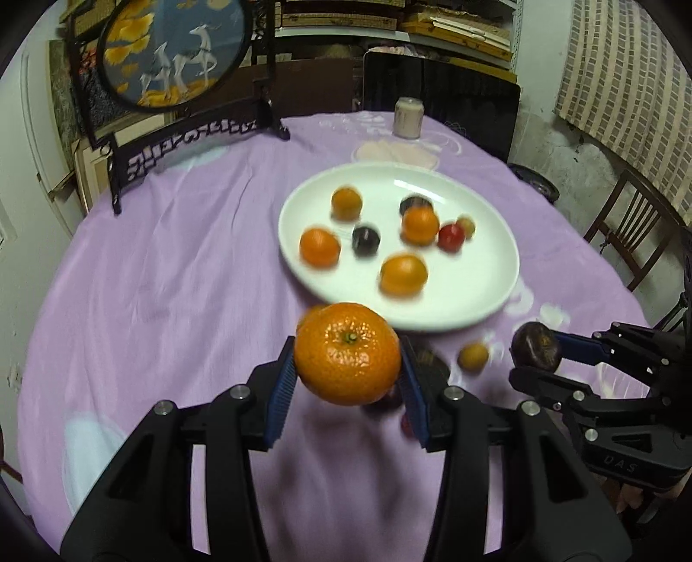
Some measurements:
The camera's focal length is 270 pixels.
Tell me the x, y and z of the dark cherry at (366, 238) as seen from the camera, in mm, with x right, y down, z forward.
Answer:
19, -34, 251
